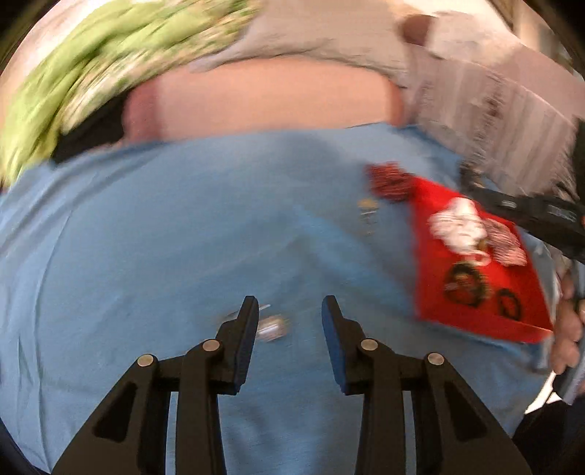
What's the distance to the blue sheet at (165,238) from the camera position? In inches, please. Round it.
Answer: approx. 9in
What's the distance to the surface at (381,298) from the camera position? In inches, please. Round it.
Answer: approx. 8in
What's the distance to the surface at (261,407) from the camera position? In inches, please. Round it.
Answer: approx. 5in
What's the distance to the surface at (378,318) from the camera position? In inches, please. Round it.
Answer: approx. 7in
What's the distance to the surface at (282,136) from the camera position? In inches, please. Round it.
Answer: approx. 17in
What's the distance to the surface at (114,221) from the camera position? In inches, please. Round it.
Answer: approx. 9in
